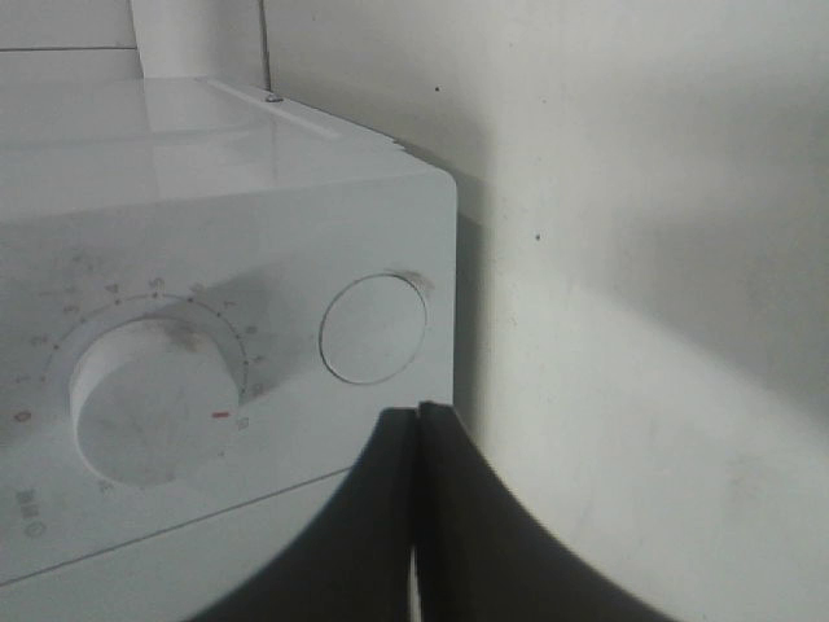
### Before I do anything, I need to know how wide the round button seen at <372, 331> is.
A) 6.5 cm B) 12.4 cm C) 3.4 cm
C

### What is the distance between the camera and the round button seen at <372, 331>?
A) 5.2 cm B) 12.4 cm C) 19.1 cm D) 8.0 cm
C

